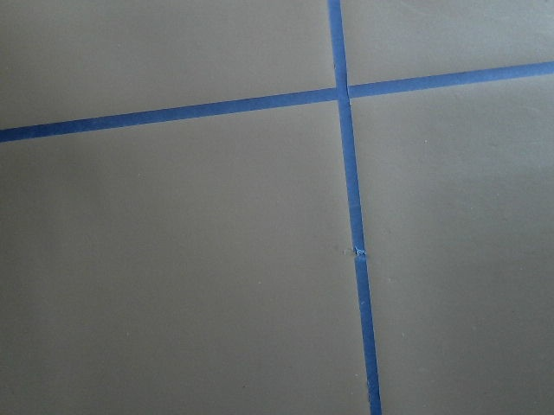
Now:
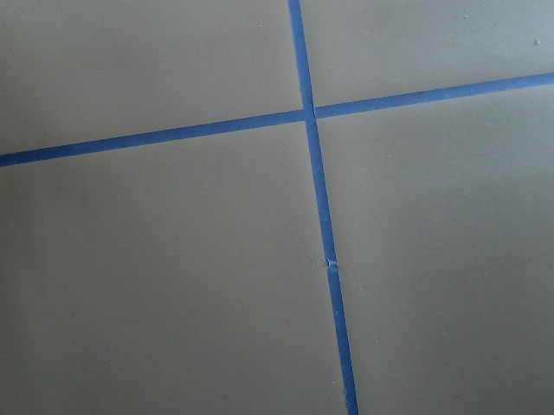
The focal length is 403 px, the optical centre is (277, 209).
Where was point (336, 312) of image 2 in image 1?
[362, 303]
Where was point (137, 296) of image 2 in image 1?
[155, 279]
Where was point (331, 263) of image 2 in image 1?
[359, 251]
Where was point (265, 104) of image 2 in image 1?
[296, 81]
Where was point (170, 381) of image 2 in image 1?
[187, 368]
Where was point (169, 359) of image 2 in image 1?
[187, 345]
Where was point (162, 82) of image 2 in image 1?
[187, 54]
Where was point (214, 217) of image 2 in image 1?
[238, 200]
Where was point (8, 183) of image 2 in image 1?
[23, 158]
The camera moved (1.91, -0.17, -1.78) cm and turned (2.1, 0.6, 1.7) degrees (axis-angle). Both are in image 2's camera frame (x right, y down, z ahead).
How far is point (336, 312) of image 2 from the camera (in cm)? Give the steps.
Match in image 1: (362, 303)
Lens distortion: small
Corrected for the turn = (362, 303) rotated by (-2.1, -0.6, -1.7) degrees = (361, 316)
Parallax in x = 361 − 336 = 25 px
Pixels from centre = 361 − 277 = 84 px
Depth = (focal length × move right − pixels from centre × move ahead) / parallax = (403 × 1.91 − 84 × (-1.78)) / 25 = (769.73 − (-149.52)) / 25 = 919.25 / 25 = 36.8 cm
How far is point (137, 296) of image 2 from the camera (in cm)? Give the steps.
Match in image 1: (155, 279)
Lens distortion: small
Corrected for the turn = (155, 279) rotated by (-2.1, -0.6, -1.7) degrees = (152, 298)
Parallax in x = 152 − 137 = 15 px
Pixels from centre = 152 − 277 = -125 px
Depth = (focal length × move right − pixels from centre × move ahead) / parallax = (403 × 1.91 − (-125) × (-1.78)) / 15 = (769.73 − 222.5) / 15 = 547.23 / 15 = 36.5 cm
